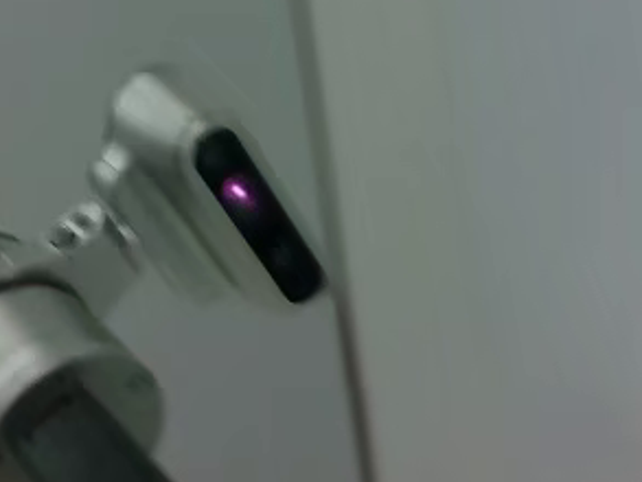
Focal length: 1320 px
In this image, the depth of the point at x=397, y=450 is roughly 138.6 centimeters.
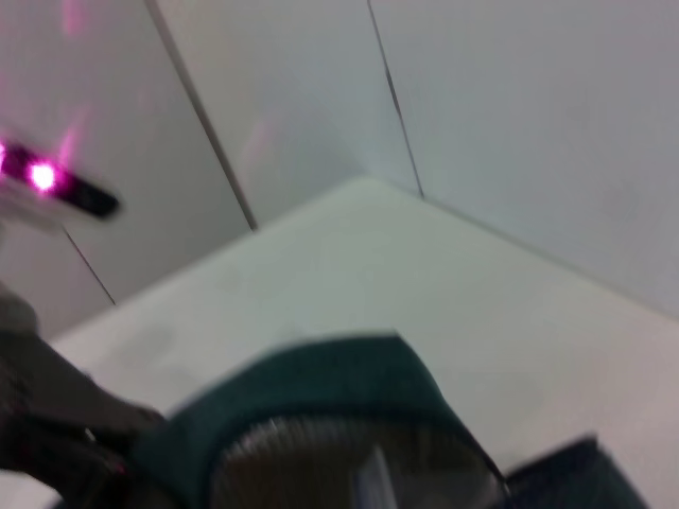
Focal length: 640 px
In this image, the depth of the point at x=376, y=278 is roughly 62.3 centimeters.
